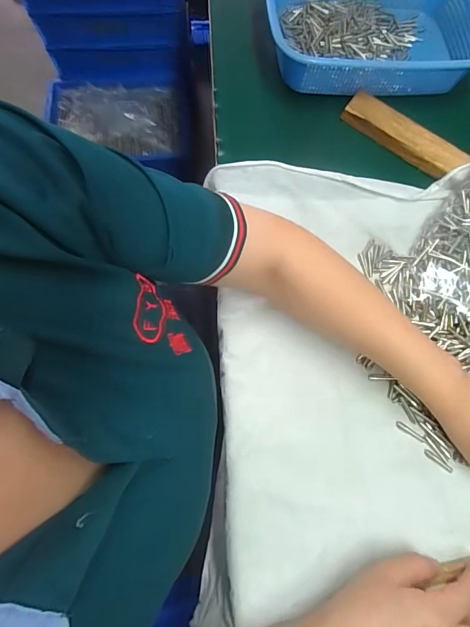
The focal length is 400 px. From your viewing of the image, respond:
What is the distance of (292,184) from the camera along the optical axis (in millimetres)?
456

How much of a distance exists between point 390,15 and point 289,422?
58.6 centimetres

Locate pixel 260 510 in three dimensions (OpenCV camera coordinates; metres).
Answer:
(0.026, 0.167, 0.379)

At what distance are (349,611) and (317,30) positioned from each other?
0.647 meters

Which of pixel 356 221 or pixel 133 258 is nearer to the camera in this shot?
pixel 133 258

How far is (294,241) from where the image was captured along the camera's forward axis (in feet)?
1.087

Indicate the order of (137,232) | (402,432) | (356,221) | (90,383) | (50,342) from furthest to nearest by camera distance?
1. (356,221)
2. (402,432)
3. (137,232)
4. (90,383)
5. (50,342)

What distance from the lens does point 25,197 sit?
19.3 centimetres

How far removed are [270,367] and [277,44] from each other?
0.374m

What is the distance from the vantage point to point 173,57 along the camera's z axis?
3.647ft

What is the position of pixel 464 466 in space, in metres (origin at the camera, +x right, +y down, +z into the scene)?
(0.221, 0.140, 0.386)

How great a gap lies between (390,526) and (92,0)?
124.2 cm

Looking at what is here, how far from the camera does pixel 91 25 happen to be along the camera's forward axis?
39.76 inches

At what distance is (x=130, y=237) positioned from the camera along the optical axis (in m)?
0.264

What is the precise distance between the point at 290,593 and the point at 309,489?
0.076 m

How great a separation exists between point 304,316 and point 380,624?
22.8 cm

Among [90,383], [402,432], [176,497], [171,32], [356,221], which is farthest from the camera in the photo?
[171,32]

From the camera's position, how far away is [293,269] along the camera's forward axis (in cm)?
33.4

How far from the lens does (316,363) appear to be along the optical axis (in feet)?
1.329

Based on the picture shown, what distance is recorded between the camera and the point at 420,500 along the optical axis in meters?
0.379

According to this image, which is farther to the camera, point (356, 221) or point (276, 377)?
point (356, 221)

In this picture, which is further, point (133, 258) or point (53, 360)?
point (133, 258)

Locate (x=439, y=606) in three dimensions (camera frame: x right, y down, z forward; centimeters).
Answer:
(15.1, 20.7, 31.0)
